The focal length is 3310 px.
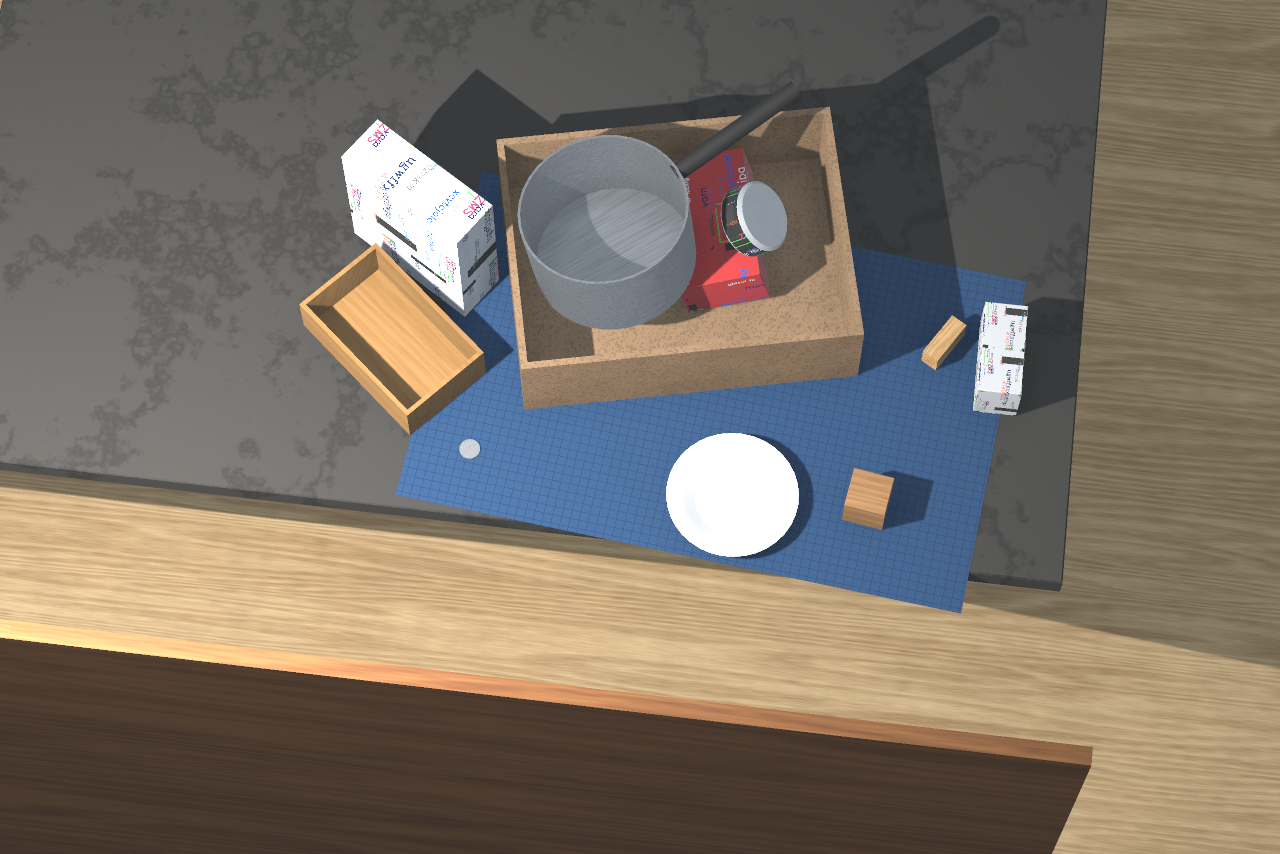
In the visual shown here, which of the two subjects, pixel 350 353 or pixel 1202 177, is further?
pixel 1202 177

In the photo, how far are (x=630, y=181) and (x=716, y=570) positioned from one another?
0.77m

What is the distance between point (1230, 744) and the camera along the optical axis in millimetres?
4451

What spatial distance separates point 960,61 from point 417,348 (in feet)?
2.53

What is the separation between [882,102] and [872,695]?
853 mm

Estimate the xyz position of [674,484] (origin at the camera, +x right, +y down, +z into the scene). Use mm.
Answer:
(40, 67, 3883)

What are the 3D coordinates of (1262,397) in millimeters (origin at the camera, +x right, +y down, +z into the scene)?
(873, -41, 4645)

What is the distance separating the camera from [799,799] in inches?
143.37

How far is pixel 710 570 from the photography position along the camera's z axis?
454.4cm

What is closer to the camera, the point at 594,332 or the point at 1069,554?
the point at 594,332

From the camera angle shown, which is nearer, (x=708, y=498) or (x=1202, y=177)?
(x=708, y=498)

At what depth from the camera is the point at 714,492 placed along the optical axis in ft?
12.77

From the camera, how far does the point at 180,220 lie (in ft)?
13.23

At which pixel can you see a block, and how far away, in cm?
(943,342), 394.1 cm

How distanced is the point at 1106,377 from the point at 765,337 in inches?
33.54

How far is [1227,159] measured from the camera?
478.8 cm

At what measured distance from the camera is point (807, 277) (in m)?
4.00

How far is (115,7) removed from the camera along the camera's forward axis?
13.599 ft

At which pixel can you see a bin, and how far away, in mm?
(393, 338), 3969 mm
